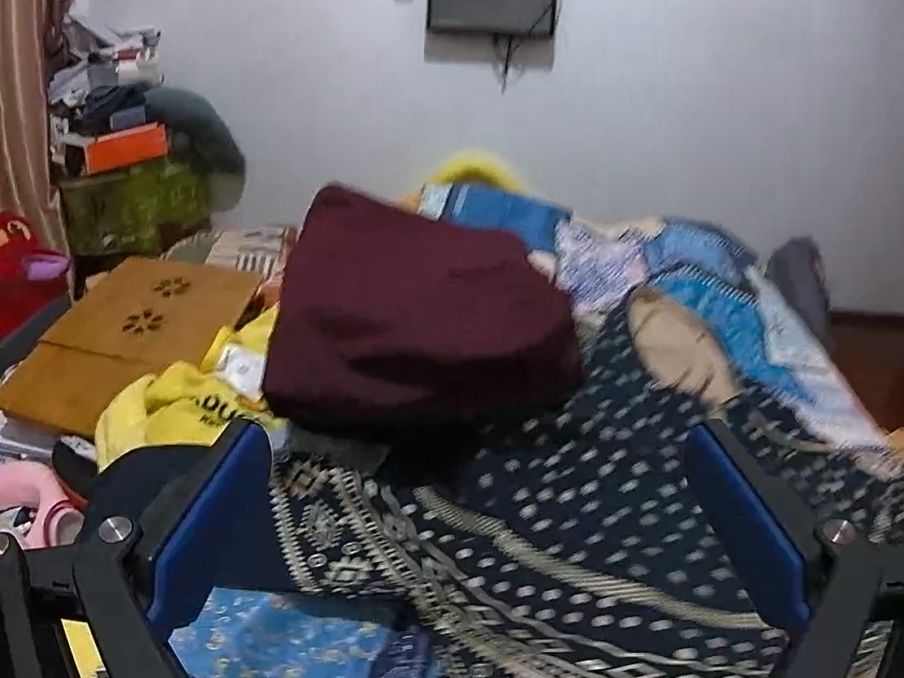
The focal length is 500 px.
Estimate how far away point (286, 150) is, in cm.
165.7
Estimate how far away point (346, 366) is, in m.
0.39
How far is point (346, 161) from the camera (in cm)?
166.6
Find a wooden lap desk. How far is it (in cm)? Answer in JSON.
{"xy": [126, 337], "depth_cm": 64.3}
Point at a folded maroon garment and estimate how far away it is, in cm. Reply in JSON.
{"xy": [419, 329], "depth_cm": 40.4}
